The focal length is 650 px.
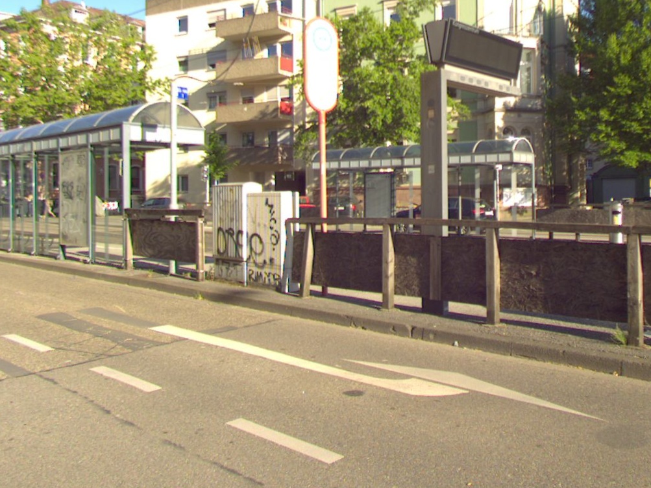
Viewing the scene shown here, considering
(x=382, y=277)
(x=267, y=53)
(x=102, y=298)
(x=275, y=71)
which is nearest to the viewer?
(x=382, y=277)

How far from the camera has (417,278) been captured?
713cm

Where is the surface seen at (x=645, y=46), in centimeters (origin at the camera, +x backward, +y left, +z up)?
(-2801, -1478, 882)

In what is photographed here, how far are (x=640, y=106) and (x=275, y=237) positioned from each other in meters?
24.1

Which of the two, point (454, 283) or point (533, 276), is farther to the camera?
point (454, 283)

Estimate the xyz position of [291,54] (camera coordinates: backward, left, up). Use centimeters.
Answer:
(-4098, 212, 1182)

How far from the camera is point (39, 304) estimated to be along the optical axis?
9293mm

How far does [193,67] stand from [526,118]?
24126mm

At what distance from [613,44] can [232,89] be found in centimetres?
2522

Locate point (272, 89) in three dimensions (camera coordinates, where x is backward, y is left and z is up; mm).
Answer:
(-42238, 3405, 9807)

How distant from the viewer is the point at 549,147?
3869 cm

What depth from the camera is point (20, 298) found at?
984cm

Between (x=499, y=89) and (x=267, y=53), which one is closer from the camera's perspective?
(x=499, y=89)

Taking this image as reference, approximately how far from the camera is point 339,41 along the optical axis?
8437 mm

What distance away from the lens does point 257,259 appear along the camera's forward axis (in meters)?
9.16

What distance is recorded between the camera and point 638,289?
527 cm

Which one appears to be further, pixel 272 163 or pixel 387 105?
pixel 272 163

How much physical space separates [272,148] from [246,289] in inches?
1259

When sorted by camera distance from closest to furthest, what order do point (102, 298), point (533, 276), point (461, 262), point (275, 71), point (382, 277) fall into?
point (533, 276) < point (461, 262) < point (382, 277) < point (102, 298) < point (275, 71)

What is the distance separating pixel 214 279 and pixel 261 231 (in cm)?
143

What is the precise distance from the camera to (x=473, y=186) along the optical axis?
114 ft

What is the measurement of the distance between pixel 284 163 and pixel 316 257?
33.1 meters

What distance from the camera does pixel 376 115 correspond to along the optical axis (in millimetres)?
29623
